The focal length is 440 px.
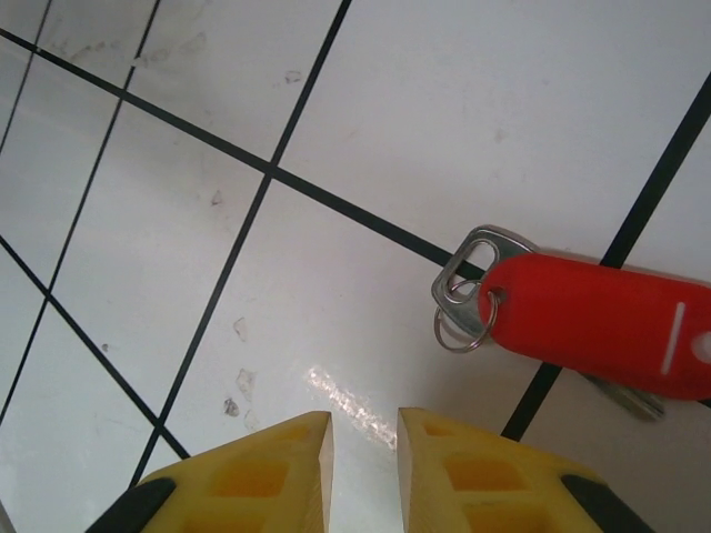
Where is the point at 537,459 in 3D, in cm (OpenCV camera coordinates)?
(2.9, 2.9, 6.8)

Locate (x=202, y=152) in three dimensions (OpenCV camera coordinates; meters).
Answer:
(-0.056, -0.043, 0.160)

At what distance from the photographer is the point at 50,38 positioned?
0.759ft

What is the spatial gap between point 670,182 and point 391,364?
0.074m

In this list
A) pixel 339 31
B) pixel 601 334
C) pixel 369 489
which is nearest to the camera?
pixel 601 334

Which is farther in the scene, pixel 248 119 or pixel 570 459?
pixel 248 119

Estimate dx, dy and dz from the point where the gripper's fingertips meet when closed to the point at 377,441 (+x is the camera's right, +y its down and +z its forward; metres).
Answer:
(0.004, 0.010, 0.021)

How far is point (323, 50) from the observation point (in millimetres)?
136

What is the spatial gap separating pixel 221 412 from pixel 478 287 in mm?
93

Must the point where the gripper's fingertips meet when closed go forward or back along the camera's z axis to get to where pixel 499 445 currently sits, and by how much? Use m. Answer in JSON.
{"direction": "back", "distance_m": 0.020}

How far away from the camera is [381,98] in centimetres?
12.4

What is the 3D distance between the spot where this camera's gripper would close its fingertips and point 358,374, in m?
0.027

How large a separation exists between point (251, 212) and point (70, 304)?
0.111m

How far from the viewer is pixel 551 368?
9.5 centimetres

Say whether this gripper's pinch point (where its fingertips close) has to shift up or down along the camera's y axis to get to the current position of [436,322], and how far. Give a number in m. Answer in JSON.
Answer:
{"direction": "up", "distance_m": 0.022}

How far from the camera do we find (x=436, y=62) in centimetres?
11.6

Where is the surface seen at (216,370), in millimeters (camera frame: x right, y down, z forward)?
(-46, 33, 146)

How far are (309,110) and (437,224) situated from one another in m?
0.058

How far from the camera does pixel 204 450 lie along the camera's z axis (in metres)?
0.145

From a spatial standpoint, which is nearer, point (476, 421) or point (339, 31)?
point (476, 421)

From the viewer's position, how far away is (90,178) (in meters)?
0.198

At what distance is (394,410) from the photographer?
0.112 metres

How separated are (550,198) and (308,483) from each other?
0.256 feet

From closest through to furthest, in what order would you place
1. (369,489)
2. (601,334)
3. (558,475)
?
(558,475) → (601,334) → (369,489)

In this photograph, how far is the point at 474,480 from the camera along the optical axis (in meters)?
0.072

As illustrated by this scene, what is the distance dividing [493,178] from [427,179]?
1.7 cm

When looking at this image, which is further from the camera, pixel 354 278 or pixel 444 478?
pixel 354 278
